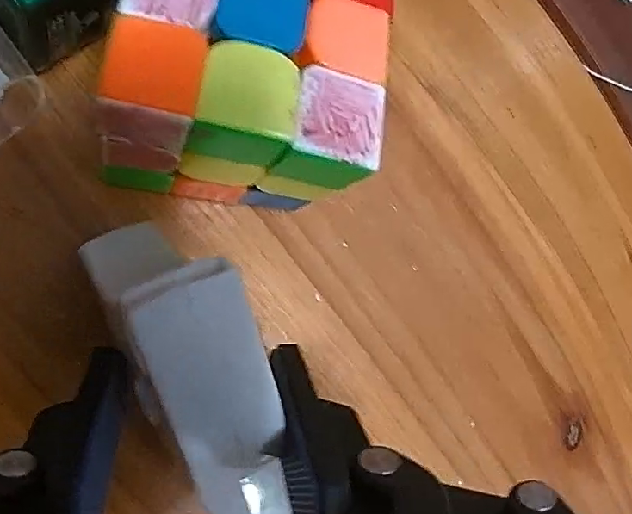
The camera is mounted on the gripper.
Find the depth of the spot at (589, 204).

7.9 inches

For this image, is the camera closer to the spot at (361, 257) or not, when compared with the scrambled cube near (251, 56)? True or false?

false

